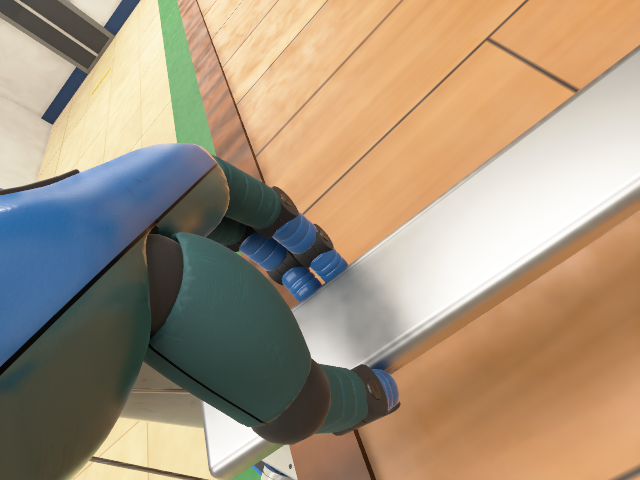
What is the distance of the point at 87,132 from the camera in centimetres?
492.9

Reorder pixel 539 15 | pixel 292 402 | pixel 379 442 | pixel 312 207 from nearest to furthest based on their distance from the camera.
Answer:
pixel 292 402, pixel 379 442, pixel 539 15, pixel 312 207

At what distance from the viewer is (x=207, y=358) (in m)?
0.08

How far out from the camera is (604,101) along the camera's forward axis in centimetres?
14.9

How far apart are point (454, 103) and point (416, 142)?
0.124ft

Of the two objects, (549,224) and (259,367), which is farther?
(549,224)

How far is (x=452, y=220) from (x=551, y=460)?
12.0 cm

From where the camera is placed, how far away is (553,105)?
0.842 feet

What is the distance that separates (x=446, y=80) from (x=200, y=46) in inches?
22.43

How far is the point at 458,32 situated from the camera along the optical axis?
1.106 feet

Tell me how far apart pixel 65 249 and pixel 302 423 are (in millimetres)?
64

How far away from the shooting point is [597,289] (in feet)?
0.67

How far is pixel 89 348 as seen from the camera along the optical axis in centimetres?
6.1

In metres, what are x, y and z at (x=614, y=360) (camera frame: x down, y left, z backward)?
(0.053, -0.130, -0.187)

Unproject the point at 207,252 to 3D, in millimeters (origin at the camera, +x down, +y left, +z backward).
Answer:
(3, 23, -87)

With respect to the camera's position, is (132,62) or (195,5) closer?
(195,5)

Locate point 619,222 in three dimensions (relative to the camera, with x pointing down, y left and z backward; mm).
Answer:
(-6, -96, -137)

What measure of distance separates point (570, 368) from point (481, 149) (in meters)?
0.14

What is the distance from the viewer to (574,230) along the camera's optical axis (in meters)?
0.14

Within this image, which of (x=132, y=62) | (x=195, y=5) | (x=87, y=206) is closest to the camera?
(x=87, y=206)

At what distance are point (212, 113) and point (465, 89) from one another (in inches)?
15.22

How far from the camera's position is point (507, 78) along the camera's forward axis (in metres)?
0.29

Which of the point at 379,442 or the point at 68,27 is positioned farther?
the point at 68,27
